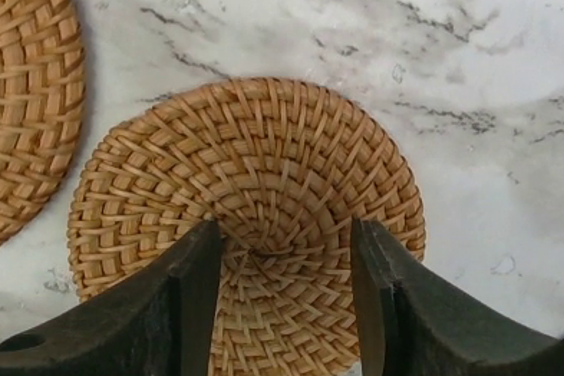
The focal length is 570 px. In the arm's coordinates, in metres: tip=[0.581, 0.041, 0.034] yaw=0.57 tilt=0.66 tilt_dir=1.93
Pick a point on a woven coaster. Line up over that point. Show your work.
Woven coaster: pixel (244, 185)
Going straight down, the gripper lands at: (283, 224)
Error right in the picture ≈ -0.010 m
Error up in the picture ≈ 0.010 m
Picture right, in the arm's axes = (cos(yaw), sin(yaw)) = (cos(0.57), sin(0.57)) = (0.842, 0.540)
Picture up, in the arm's axes = (-sin(yaw), cos(yaw)) = (-0.540, 0.842)
Move = error right × picture right + error up × picture up = -0.010 × (0.842, 0.540) + 0.010 × (-0.540, 0.842) = (-0.014, 0.003) m
Goal = tip + move = (0.581, 0.041) + (-0.014, 0.003) = (0.567, 0.044) m
Distance to move = √((-0.014)² + 0.003²) = 0.014 m
Lined up to begin with (within 0.02 m)? 0.014 < 0.02, so yes
